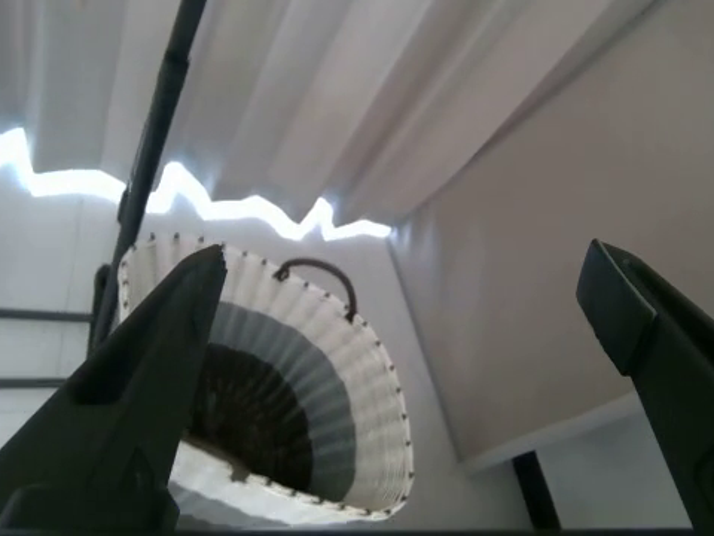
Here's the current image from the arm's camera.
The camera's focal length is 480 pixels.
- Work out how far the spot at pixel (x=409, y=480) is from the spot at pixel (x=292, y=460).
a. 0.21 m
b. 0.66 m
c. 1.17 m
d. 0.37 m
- d.
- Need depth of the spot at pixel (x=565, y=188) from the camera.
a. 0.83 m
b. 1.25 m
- b.
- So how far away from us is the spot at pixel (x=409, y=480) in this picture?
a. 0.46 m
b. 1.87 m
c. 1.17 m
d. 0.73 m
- d.
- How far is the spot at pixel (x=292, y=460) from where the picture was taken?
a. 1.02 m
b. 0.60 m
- a.
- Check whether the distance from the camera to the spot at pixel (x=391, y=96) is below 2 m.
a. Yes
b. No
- a.
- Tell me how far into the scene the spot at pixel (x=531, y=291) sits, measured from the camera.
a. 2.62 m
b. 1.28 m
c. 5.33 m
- b.
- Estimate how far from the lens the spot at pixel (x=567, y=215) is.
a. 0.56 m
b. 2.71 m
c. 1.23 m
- c.
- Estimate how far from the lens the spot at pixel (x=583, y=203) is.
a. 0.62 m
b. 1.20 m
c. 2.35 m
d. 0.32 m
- b.
